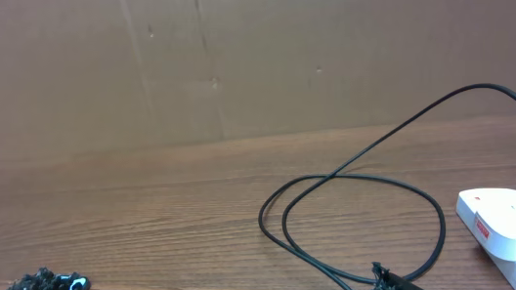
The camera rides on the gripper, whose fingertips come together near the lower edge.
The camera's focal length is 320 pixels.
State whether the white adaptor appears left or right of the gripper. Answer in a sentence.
To grasp the white adaptor, the jaws have to slide right.

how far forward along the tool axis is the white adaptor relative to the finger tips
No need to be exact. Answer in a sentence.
The gripper's remaining advance to be level with the white adaptor is 16 cm.

